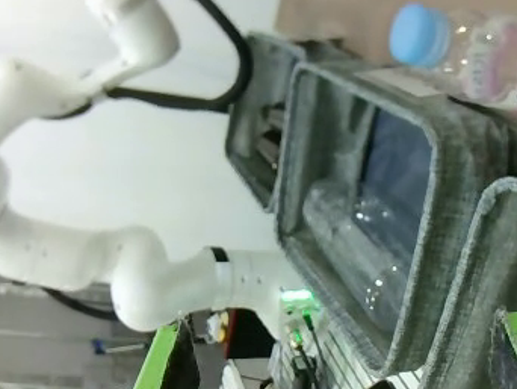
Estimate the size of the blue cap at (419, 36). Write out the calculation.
Real size ~ 3.0 cm
Opposite edges: (411, 64), (428, 8)
Size in pixels = sqrt((428 - 411)**2 + (64 - 8)**2) = 59 px
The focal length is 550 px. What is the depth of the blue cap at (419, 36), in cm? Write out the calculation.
Depth = focal length * real size / size in pixels = 550 * 3.0 / 59 = 28.0 cm
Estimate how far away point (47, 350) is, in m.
3.574
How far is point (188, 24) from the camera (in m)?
1.408
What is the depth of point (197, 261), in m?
1.017
